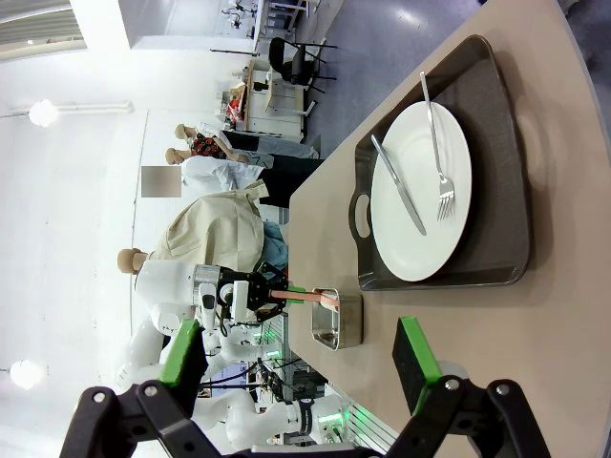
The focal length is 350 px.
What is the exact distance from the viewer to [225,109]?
15.734ft

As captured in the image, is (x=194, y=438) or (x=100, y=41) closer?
(x=194, y=438)

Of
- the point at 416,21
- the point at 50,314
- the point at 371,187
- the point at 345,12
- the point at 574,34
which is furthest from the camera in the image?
the point at 50,314

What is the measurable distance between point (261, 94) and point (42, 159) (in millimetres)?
3401

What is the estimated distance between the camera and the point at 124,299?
4.126 meters

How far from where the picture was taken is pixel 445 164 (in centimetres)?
42.3

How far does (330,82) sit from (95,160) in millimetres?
3428

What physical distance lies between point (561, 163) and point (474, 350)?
0.237 metres

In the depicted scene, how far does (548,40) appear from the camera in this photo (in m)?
0.256

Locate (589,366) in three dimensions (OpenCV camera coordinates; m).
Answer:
(0.249, 0.116, 0.214)

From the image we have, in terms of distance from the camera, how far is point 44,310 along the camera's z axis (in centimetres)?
372.0

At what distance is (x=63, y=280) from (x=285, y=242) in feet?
12.418

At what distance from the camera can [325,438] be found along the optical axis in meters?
1.022

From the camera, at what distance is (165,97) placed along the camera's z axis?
14.952 feet

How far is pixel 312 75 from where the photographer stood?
11.812 feet

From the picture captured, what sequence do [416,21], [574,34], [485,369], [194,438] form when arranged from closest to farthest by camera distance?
[194,438] < [574,34] < [485,369] < [416,21]

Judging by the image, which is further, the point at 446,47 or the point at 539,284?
the point at 446,47

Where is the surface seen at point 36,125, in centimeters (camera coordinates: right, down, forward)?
(-417.0, -169.3, 398.0)

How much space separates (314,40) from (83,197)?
3784 millimetres

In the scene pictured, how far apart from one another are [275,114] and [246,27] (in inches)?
53.79

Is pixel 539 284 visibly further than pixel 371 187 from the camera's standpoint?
No

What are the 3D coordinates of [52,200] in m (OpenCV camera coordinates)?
(-3.619, -0.486, 3.963)

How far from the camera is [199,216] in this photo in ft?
5.761
